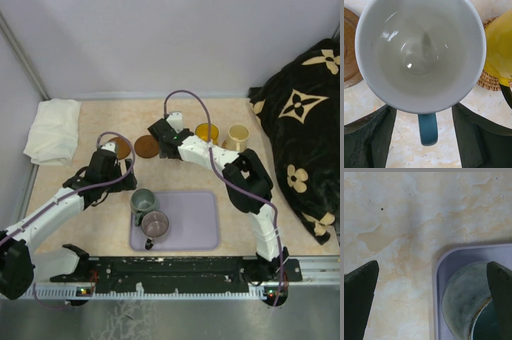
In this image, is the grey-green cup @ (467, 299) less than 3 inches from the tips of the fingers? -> Yes.
